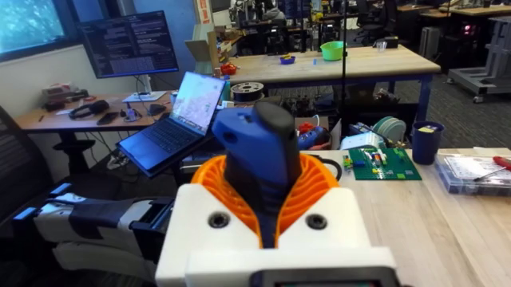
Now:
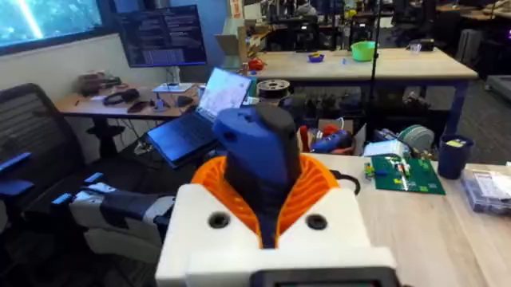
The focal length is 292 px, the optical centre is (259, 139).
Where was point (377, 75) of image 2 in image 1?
[347, 73]
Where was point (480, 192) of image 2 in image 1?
[453, 174]
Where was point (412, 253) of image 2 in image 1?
[396, 239]
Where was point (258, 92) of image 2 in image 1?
[232, 96]
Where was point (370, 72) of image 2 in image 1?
[340, 70]
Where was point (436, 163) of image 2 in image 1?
[410, 150]
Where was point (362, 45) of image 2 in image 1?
[331, 45]
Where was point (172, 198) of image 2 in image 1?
[149, 202]
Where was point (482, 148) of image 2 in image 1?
[450, 138]
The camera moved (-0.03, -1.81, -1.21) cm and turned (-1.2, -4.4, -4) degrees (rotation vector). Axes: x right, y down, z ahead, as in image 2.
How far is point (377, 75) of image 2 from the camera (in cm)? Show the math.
Same point in image 1: (347, 73)
Lens distortion: small
Without the rotation = (347, 73) rotated by (1.2, 4.4, 4) degrees = (377, 72)
Parallax in y = 72 − 75 = -3 px, too small to triangulate
Depth ≈ 194.0 cm
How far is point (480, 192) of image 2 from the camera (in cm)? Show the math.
Same point in image 1: (453, 174)
Lens distortion: small
Without the rotation = (453, 174) rotated by (1.2, 4.4, 4) degrees = (484, 185)
Parallax in y = 185 − 192 = -7 px, too small to triangulate
Depth ≈ 64.4 cm
